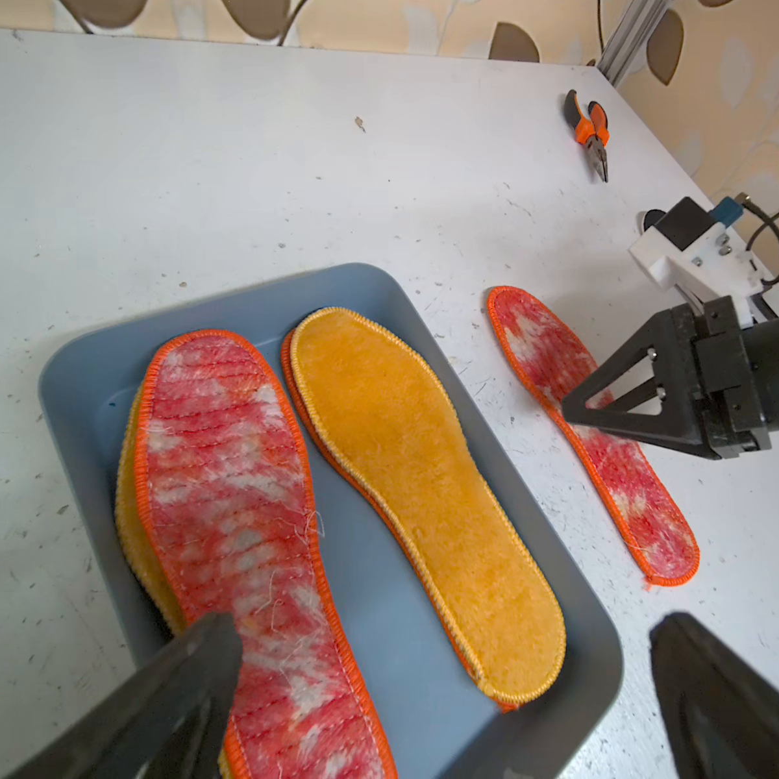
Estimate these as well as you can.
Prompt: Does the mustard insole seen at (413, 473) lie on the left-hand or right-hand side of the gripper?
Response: left

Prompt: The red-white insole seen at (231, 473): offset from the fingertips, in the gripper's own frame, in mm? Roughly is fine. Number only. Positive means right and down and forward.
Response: -105, 41, 107

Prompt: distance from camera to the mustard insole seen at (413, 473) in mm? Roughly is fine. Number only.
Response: 246

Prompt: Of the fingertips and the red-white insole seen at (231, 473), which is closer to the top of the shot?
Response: The red-white insole seen at (231, 473).

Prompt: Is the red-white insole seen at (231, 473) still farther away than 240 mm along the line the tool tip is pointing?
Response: Nope.

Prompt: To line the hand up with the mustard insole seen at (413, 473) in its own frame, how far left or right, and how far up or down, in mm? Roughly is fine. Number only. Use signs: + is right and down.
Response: -20, 64

